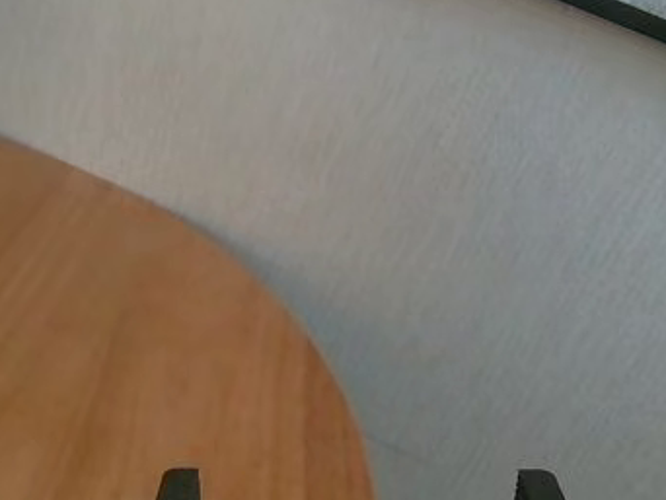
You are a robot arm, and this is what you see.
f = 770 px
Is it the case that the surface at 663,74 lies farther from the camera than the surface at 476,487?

No

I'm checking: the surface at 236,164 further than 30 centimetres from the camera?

Yes

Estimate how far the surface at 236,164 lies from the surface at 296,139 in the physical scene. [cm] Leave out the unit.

5

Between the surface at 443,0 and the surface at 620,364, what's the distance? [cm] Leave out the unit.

28

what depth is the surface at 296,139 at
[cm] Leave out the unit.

55

